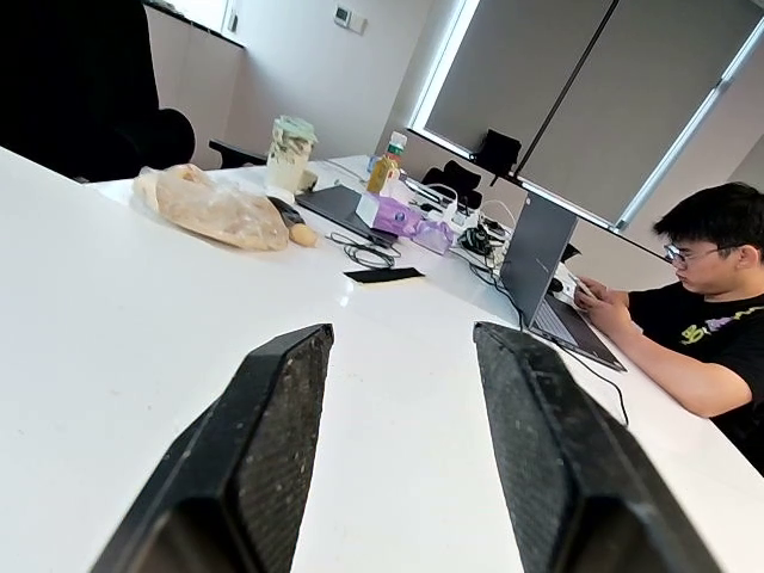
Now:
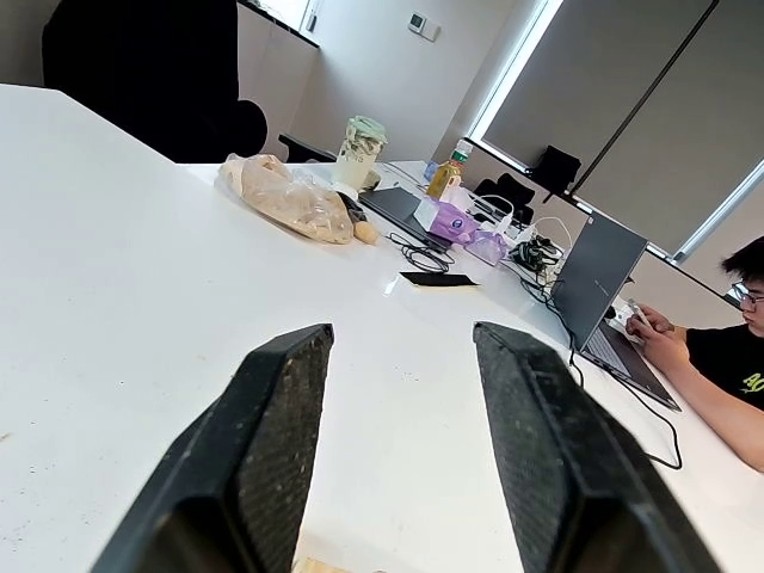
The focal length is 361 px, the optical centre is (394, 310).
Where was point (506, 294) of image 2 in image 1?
[457, 281]
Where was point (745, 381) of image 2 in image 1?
[683, 333]
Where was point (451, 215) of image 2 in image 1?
[392, 209]
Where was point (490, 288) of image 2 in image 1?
[439, 277]
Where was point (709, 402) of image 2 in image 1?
[653, 360]
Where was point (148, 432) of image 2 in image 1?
[52, 483]
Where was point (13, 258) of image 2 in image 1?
out of view
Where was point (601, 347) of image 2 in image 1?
[548, 322]
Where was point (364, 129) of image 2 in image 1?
[291, 129]
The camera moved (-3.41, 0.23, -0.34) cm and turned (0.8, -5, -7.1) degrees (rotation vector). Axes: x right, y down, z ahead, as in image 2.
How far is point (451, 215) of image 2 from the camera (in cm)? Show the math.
Match in image 1: (392, 209)
Lens distortion: small
Corrected for the turn = (392, 209) rotated by (-0.8, 5, 7.1) degrees = (436, 216)
Parallax in x = 436 − 451 = -15 px
Pixels from centre = 436 − 394 = 42 px
Depth = (focal length × move right − pixels from centre × move ahead) / parallax = (361 × (-3.41) − 42 × (-0.34)) / (-15) = (-1231.01 − (-14.28)) / (-15) = -1216.73 / (-15) = 81.1 cm
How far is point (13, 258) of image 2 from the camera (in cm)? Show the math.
Match in image 1: out of view, so can't triangulate
Depth ≈ 26.0 cm
